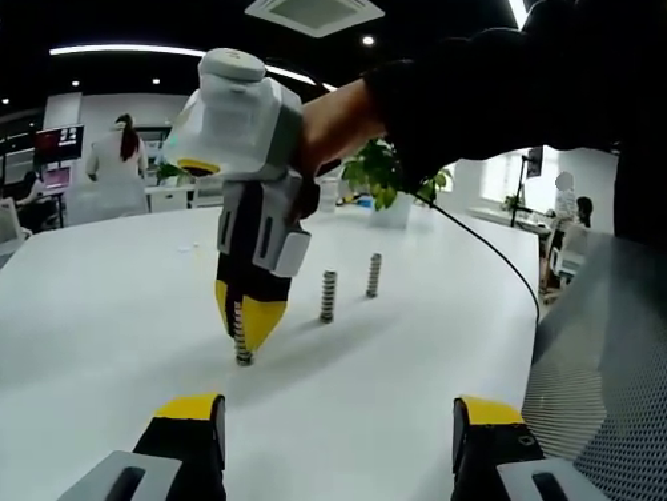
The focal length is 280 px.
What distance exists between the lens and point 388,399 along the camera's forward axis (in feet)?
0.628

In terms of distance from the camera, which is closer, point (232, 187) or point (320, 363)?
point (232, 187)

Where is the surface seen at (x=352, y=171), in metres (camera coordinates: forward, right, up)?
(0.972, 0.064, 0.282)

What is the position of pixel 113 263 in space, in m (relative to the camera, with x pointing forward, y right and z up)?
(0.408, -0.411, -0.015)

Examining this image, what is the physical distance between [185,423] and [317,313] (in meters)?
0.252

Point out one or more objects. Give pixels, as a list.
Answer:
- grey mesh chair [631, 365]

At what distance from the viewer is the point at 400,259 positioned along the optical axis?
58.4cm

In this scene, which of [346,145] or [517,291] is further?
[517,291]

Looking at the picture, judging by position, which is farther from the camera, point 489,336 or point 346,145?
point 489,336

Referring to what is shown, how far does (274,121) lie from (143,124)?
20.155 feet

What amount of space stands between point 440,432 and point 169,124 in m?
6.282

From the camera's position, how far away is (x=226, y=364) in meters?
0.214

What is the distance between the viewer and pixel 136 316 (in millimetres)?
259

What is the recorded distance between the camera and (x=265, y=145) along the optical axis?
0.153 m

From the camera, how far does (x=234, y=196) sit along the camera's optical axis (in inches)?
8.23

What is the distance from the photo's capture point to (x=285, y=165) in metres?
0.168

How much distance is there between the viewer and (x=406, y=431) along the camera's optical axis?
159 millimetres

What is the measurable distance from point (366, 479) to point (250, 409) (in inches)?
3.66
